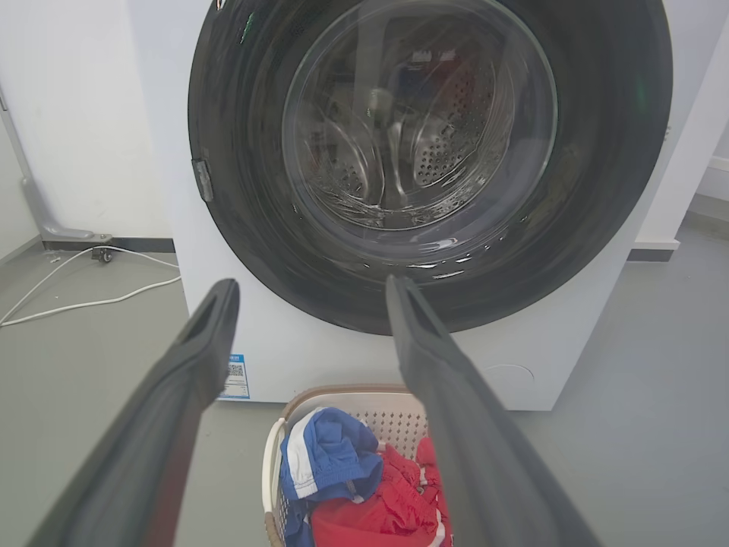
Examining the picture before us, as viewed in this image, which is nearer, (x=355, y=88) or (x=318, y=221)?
(x=355, y=88)

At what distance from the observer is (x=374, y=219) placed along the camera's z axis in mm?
513

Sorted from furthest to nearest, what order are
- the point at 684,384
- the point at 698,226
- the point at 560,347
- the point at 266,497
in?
1. the point at 698,226
2. the point at 684,384
3. the point at 560,347
4. the point at 266,497

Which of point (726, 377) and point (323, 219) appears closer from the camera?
point (323, 219)

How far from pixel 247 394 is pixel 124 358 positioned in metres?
0.337

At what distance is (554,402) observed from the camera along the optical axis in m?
0.676

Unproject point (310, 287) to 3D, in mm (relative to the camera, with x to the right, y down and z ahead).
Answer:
(-72, 19, 483)

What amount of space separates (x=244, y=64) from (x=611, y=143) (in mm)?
382

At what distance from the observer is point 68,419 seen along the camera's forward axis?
62.5cm

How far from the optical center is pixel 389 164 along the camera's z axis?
47.8cm

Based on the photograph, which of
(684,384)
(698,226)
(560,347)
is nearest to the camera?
(560,347)

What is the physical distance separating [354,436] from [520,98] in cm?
45.5

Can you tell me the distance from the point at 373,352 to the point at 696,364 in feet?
2.491

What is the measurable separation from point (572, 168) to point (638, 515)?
0.525m

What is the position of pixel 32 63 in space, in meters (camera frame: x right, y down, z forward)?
(-0.844, -0.537, 0.824)

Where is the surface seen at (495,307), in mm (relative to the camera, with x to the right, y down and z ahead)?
(165, 43, 490)

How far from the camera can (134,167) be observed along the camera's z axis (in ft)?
3.231

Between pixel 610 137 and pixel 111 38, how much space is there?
105.4cm

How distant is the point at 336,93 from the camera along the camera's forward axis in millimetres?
414

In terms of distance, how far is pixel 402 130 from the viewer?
0.453 meters

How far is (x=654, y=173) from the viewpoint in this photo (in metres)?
0.451

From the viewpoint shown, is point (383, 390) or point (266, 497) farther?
point (383, 390)

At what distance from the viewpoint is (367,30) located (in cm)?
37.2
